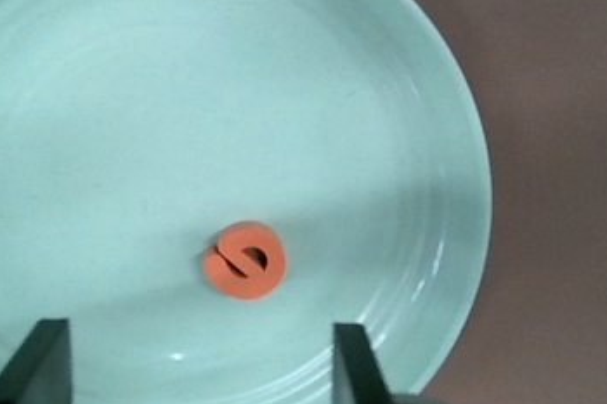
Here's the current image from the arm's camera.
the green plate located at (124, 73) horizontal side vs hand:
left
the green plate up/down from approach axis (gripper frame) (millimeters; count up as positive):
+65
